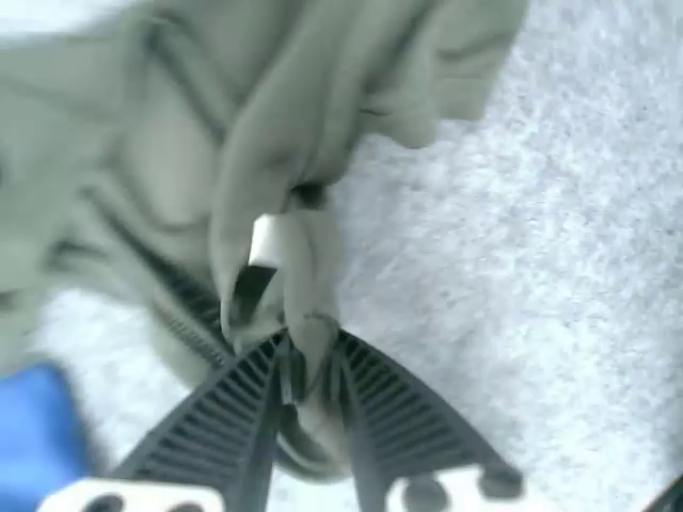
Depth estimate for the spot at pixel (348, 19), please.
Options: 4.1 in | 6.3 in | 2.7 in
6.3 in
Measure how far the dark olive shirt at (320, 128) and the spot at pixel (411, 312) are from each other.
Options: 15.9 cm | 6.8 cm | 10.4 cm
10.4 cm
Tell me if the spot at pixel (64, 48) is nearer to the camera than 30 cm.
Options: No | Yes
Yes
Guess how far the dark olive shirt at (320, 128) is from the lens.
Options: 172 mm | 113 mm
172 mm
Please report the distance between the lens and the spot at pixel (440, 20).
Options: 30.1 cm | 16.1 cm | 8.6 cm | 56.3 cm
16.1 cm
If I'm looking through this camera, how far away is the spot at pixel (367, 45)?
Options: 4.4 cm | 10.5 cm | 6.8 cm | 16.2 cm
16.2 cm
